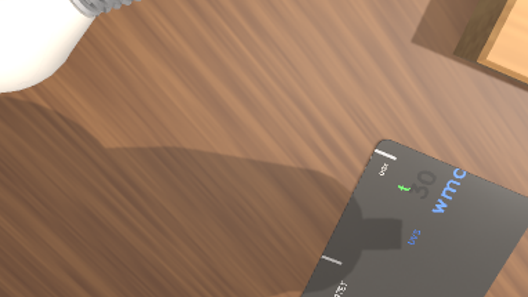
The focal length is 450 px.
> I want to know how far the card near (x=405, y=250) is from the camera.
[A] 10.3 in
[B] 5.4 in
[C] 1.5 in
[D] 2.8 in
[B] 5.4 in
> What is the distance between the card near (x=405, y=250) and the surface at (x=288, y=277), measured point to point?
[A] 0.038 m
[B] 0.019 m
[A] 0.038 m
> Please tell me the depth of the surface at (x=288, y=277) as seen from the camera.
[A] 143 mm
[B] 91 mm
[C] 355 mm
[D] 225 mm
[A] 143 mm
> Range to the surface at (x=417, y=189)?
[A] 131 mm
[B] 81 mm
[A] 131 mm
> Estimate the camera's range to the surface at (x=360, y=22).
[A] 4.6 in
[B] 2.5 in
[A] 4.6 in
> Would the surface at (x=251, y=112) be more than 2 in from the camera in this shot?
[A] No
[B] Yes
[B] Yes
